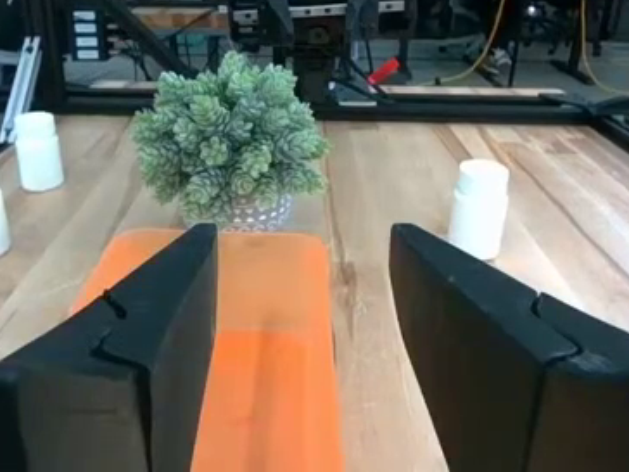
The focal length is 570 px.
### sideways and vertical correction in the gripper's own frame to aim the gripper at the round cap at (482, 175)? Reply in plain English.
The alignment correction needed for the round cap at (482, 175) in the end effector's frame is 15.5 cm to the right and 10.5 cm down.

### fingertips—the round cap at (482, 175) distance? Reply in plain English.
The round cap at (482, 175) is located 35.1 cm from the end effector's fingertips.

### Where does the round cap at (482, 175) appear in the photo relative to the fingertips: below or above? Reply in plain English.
The round cap at (482, 175) appears above the fingertips in the photo.

